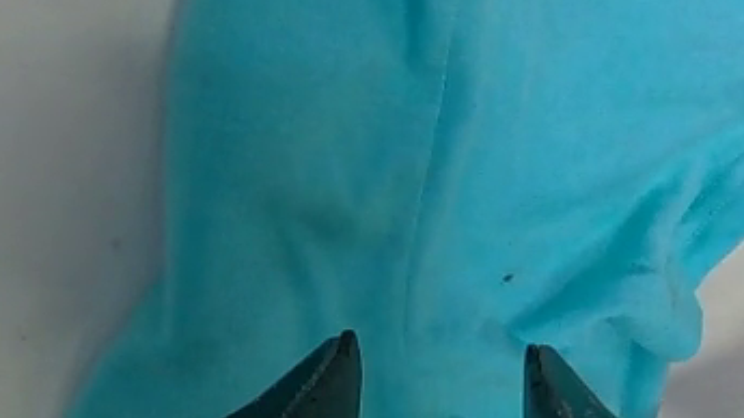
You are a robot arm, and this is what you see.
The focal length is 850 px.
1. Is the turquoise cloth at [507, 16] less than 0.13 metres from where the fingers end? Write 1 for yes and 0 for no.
1
